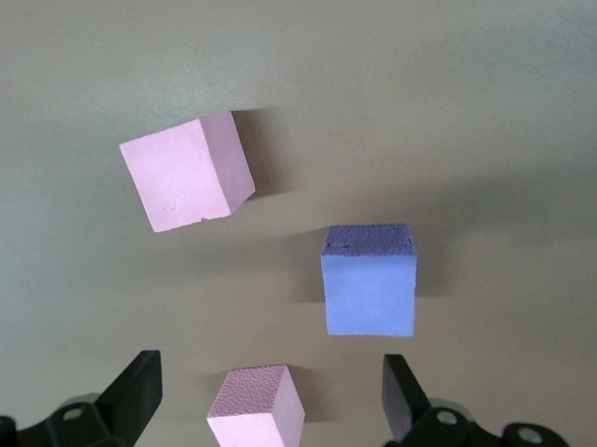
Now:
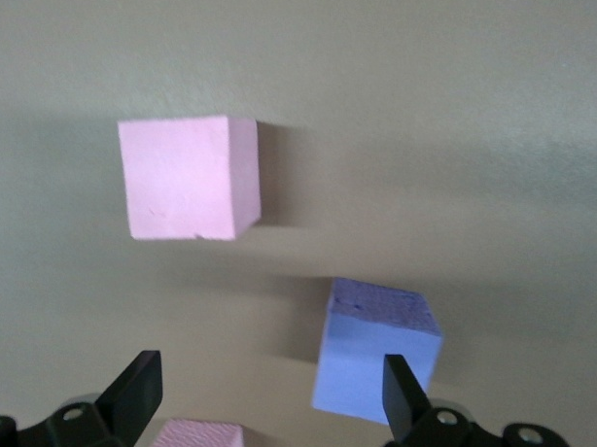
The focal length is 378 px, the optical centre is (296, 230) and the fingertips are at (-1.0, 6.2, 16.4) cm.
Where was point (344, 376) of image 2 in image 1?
[347, 304]
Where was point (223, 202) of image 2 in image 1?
[215, 188]
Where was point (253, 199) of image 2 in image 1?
[243, 177]
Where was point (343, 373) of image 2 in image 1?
[345, 302]
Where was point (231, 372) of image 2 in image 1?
[266, 323]
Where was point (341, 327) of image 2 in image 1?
[333, 266]
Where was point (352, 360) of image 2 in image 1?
[349, 290]
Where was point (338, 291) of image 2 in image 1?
[331, 237]
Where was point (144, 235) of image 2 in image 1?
[163, 228]
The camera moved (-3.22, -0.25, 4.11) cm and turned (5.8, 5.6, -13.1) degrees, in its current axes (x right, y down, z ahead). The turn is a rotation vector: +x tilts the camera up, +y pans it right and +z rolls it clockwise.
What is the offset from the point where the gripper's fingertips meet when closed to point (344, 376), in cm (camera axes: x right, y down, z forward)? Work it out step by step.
Same point in image 1: (347, 304)
Lens distortion: small
Without the rotation = (347, 304) rotated by (-5.8, -5.6, 13.1) degrees = (288, 349)
Disparity in x = 288 - 344 = -56 px
Pixels from centre = 288 - 296 = -8 px
Depth = (focal length · move right - pixels from centre · move ahead) / disparity = (378 · (-3.22) - (-8) · 4.11) / (-56) = (-1217.16 - (-32.88)) / (-56) = -1184.28 / (-56) = 21.1 cm
Right of the camera = (x - centre x) · depth / focal length = (344 - 296) · 21.1 / 378 = 2.7 cm
Down from the camera = (y - centre y) · depth / focal length = (376 - 230) · 21.1 / 378 = 8.1 cm
Offset = (right, down, depth) - fingertips = (2.7, 8.1, 21.1) - (-1.0, 6.2, 16.4) = (3.7, 1.9, 4.7) cm
Between the fingers? no
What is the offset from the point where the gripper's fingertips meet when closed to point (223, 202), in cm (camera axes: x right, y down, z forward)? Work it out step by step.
Same point in image 1: (215, 188)
Lens distortion: small
Without the rotation = (215, 188) rotated by (-5.8, -5.6, 13.1) degrees = (184, 204)
Disparity in x = 184 - 223 = -39 px
Pixels from centre = 184 - 296 = -112 px
Depth = (focal length · move right - pixels from centre · move ahead) / disparity = (378 · (-3.22) - (-112) · 4.11) / (-39) = (-1217.16 - (-460.32)) / (-39) = -756.84 / (-39) = 19.4 cm
Right of the camera = (x - centre x) · depth / focal length = (223 - 296) · 19.4 / 378 = -3.7 cm
Down from the camera = (y - centre y) · depth / focal length = (202 - 230) · 19.4 / 378 = -1.4 cm
Offset = (right, down, depth) - fingertips = (-3.7, -1.4, 19.4) - (-1.0, 6.2, 16.4) = (-2.7, -7.6, 3.0) cm
Between the fingers? no
